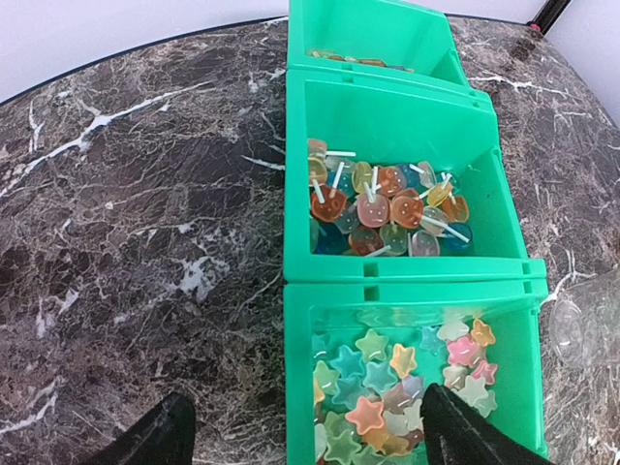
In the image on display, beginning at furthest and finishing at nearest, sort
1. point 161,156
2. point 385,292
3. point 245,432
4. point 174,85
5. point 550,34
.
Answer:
1. point 550,34
2. point 174,85
3. point 161,156
4. point 245,432
5. point 385,292

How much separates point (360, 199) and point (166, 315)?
0.14 meters

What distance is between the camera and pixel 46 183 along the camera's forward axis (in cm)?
20.6

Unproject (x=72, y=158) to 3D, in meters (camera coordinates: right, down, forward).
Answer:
(-0.183, -0.060, 0.218)

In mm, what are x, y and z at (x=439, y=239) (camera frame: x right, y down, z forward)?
(101, 4, 231)

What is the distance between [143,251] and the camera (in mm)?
201

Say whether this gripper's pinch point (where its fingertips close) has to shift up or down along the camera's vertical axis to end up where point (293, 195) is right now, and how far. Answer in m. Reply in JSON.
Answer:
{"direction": "up", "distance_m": 0.071}

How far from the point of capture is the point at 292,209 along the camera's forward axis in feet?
0.46

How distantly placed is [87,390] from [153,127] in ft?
0.65

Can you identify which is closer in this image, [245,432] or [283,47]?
[245,432]

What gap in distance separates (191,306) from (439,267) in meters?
0.14

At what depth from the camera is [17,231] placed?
0.620ft

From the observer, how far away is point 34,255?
0.19 meters

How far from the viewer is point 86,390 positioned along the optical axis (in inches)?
6.36

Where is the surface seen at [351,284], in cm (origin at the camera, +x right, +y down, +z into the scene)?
(2.0, 2.0, 13.1)

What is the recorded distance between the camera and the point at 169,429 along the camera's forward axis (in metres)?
0.07

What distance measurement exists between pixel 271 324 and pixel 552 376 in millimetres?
239

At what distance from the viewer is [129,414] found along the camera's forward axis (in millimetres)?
162

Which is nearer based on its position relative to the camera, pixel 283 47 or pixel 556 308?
pixel 556 308

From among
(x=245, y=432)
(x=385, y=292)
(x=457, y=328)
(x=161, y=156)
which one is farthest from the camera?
(x=161, y=156)

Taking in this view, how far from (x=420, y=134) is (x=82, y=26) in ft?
1.09

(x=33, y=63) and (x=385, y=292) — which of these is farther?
(x=33, y=63)

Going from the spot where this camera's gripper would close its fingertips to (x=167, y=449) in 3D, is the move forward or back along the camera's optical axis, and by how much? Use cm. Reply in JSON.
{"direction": "back", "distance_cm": 2.3}

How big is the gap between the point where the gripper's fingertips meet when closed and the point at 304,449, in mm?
28

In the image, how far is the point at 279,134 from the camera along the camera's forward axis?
250 mm

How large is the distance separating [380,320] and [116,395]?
0.535 feet

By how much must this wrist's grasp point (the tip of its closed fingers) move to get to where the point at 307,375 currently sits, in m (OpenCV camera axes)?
(0.000, -0.002, 0.023)
